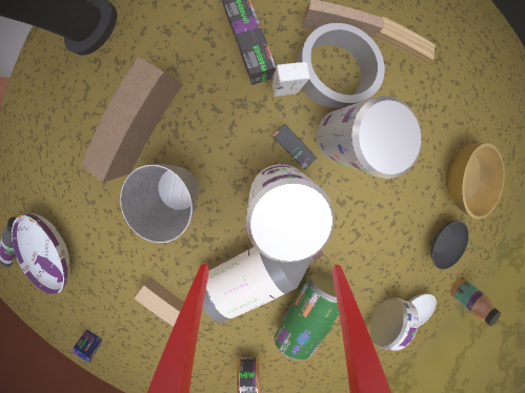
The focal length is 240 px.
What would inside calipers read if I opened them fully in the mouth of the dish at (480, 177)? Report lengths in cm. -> ~10.4 centimeters
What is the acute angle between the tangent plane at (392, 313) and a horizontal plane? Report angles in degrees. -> ~90 deg
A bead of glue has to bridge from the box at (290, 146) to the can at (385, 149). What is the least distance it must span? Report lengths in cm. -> ~1.0 centimeters
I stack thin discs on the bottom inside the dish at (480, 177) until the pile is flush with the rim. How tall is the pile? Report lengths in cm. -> ~4.5 centimeters
